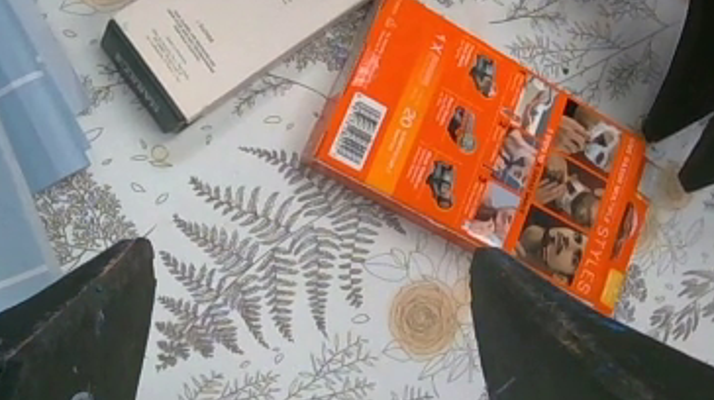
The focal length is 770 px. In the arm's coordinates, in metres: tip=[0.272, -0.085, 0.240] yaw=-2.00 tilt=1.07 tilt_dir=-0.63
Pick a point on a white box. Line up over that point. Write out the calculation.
White box: at (242, 8)
Going straight down, the gripper lands at: (144, 277)
Gap right in the picture ≈ 0.033 m
Gap up in the picture ≈ 0.120 m
Picture right, in the arm's axes = (cos(yaw), sin(yaw)) = (cos(-2.00), sin(-2.00)) = (-0.416, -0.909)
Picture up, in the arm's axes = (-sin(yaw), cos(yaw)) = (0.909, -0.416)
Move = gap right * picture right + gap up * picture up = 0.033 * (-0.416, -0.909) + 0.120 * (0.909, -0.416) = (0.095, -0.080) m
Target = tip + move = (0.272, -0.085) + (0.095, -0.080) = (0.367, -0.165) m
Length of the move = sqrt(0.095^2 + (-0.080)^2) = 0.124 m
Lined up to begin with (within 0.02 m)? 0.124 >= 0.02, so no
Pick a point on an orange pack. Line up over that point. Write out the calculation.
Orange pack: at (438, 126)
Going straight down, the gripper lands at: (144, 277)
Gap right in the picture ≈ 0.138 m
Gap up in the picture ≈ 0.076 m
Picture right, in the arm's axes = (cos(yaw), sin(yaw)) = (cos(-2.00), sin(-2.00)) = (-0.416, -0.909)
Picture up, in the arm's axes = (-sin(yaw), cos(yaw)) = (0.909, -0.416)
Move = gap right * picture right + gap up * picture up = 0.138 * (-0.416, -0.909) + 0.076 * (0.909, -0.416) = (0.012, -0.157) m
Target = tip + move = (0.272, -0.085) + (0.012, -0.157) = (0.284, -0.242) m
Length of the move = sqrt(0.012^2 + (-0.157)^2) = 0.157 m
Lined up to begin with (within 0.02 m)? 0.157 >= 0.02, so no
